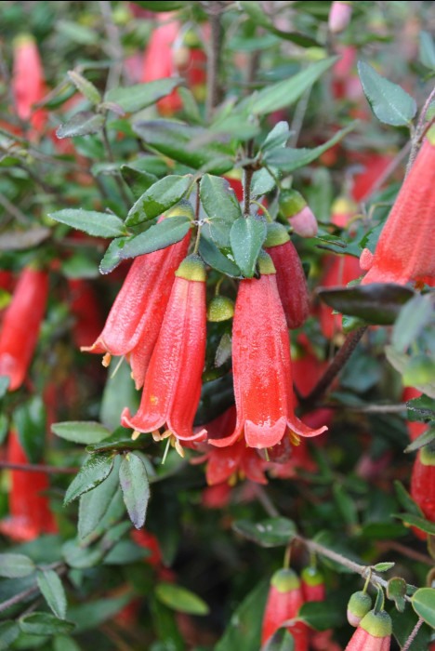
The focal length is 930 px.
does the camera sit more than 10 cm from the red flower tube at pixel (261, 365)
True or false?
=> true
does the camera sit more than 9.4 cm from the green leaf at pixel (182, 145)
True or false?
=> true
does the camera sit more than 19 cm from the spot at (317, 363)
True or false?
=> true
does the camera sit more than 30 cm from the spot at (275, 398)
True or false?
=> false
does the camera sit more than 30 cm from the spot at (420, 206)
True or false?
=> false
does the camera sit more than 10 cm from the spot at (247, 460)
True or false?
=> true
